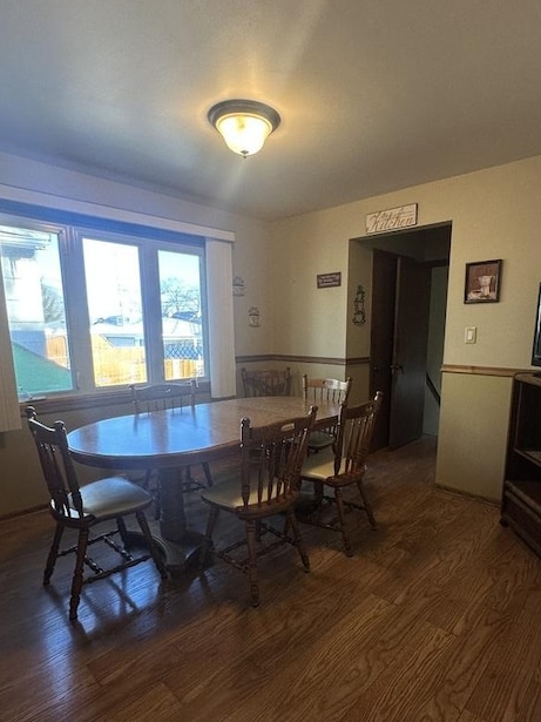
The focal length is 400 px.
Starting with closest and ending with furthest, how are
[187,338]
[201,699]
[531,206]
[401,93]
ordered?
[201,699] < [401,93] < [531,206] < [187,338]

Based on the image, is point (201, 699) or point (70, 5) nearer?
point (201, 699)

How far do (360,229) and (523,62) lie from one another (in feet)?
6.24

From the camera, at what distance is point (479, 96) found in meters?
2.00

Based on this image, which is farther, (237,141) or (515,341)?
(515,341)

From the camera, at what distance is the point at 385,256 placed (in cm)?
403

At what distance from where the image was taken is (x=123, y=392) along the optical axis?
3.30 meters

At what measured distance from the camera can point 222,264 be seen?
3.82m

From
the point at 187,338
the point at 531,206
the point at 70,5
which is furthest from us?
the point at 187,338

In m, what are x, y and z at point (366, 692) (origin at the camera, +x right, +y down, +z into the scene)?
(0.34, 1.16, 1.27)

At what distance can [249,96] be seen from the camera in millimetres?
2096

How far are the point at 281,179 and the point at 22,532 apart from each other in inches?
118

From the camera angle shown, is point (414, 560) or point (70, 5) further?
point (414, 560)

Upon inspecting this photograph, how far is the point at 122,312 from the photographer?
11.1 ft

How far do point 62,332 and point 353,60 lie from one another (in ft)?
8.16

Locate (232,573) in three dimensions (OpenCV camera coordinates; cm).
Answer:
(-19, 113, 202)

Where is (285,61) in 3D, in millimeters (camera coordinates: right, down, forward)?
(73, -1233, 1819)

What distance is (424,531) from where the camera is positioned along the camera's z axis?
2.37 m

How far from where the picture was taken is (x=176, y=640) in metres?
1.56

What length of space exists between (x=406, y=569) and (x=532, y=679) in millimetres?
722

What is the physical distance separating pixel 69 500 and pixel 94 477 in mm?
1388

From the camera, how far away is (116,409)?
327 cm

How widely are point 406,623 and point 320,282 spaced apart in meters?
3.02
